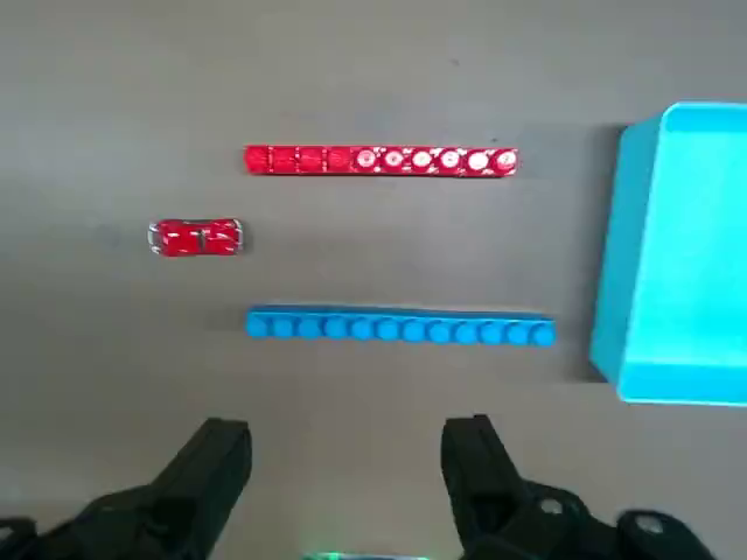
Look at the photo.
Not the length, the width: how wide is the toy car at pixel (194, 237)?
Answer:
Approximately 4 centimeters.
Give the 3D distance separating the light-blue tray at pixel (613, 268) and the channel at pixel (385, 239).
Answer:
Approximately 28 centimeters.
What distance separates the channel at pixel (385, 239) from the camera?
Answer:
Approximately 57 centimeters.
